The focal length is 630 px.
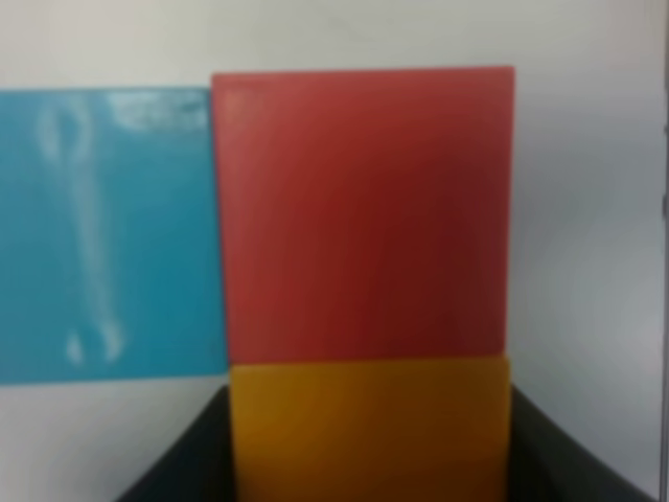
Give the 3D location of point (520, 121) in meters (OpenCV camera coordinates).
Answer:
(0.045, -0.032, 0.159)

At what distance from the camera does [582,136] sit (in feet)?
0.528

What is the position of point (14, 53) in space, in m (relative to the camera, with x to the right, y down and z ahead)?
(-0.073, -0.045, 0.146)

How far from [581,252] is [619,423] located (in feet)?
0.256

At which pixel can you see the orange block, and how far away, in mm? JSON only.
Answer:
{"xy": [368, 440], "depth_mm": 110}

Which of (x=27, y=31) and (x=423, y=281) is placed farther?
(x=27, y=31)

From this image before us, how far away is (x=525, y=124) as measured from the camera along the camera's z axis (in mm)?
159

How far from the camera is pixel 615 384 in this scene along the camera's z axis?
0.574 ft

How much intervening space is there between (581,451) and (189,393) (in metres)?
0.093

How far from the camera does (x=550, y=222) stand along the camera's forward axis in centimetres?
16.4

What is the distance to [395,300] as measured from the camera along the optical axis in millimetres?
106

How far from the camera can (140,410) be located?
0.346 feet

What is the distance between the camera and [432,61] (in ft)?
0.510

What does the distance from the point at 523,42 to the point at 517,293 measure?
0.063 metres

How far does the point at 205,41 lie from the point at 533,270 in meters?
0.100

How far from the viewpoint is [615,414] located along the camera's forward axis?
0.099 m

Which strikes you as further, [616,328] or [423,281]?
[616,328]
